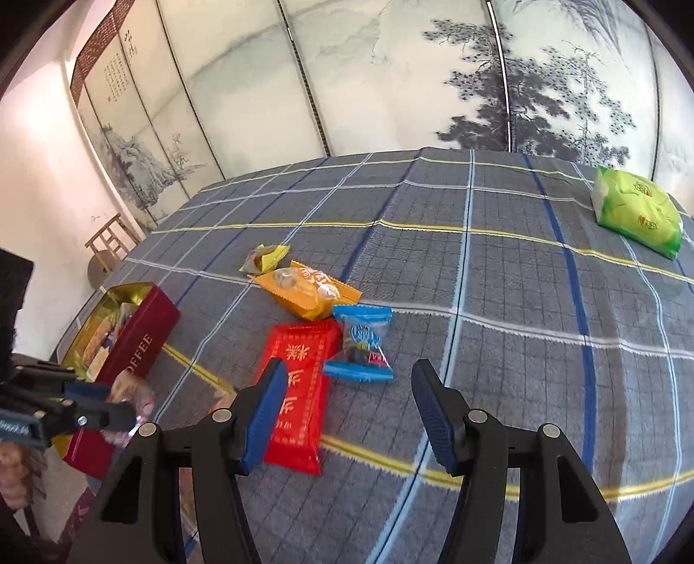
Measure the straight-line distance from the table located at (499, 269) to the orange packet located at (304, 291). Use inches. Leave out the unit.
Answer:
6.3
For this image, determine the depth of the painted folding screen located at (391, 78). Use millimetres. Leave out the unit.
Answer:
467
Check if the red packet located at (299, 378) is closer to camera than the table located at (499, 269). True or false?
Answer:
true
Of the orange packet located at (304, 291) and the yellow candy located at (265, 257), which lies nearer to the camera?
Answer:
orange packet
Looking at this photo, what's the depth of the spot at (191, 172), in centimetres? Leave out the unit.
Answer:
100.9
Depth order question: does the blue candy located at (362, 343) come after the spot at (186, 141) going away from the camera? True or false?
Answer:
false
